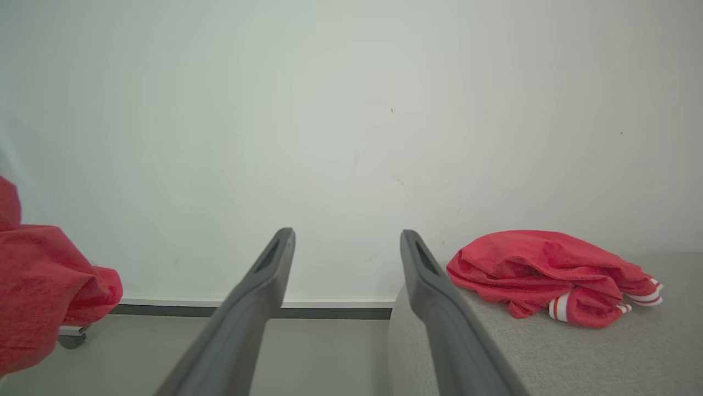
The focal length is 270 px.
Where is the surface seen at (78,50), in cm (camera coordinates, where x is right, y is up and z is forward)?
(-62.9, 39.2, 57.6)

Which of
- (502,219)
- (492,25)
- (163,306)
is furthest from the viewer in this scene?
(163,306)

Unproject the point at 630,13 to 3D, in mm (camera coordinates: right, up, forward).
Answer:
(594, 440, 515)

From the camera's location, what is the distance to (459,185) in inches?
26.35

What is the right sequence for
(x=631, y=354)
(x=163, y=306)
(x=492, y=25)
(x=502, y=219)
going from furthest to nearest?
(x=163, y=306) → (x=502, y=219) → (x=492, y=25) → (x=631, y=354)

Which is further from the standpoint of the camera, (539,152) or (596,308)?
(539,152)

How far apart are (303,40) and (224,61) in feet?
0.60

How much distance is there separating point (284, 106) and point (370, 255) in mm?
436

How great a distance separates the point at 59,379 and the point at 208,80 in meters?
0.82

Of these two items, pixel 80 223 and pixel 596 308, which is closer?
pixel 596 308

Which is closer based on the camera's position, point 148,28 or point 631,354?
point 631,354

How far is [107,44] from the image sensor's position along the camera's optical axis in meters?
0.57

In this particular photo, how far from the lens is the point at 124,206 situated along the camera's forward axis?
28.15 inches

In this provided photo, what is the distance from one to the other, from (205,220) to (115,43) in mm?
449

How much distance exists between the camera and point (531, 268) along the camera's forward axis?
323mm

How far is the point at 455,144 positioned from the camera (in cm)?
63.3

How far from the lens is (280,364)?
68.4cm

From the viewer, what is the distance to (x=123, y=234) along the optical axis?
74.5 centimetres

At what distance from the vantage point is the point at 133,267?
2.578 feet

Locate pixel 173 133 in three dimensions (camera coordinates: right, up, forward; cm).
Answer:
(-42.9, 21.1, 64.2)

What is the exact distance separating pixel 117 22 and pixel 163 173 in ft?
1.12

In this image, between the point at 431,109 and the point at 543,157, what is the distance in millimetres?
298

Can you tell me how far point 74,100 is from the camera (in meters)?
0.62
